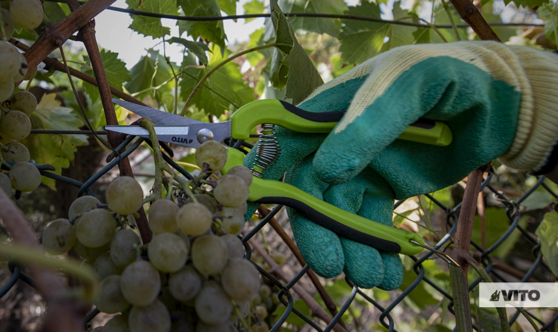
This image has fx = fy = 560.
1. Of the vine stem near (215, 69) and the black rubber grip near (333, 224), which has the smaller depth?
The black rubber grip.
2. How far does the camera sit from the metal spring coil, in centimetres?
29.0 centimetres.
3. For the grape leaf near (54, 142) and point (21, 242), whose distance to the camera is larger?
The grape leaf near (54, 142).
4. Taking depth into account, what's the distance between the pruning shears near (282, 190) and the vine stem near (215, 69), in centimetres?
16.3 centimetres.
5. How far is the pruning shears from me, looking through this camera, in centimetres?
27.5 centimetres.
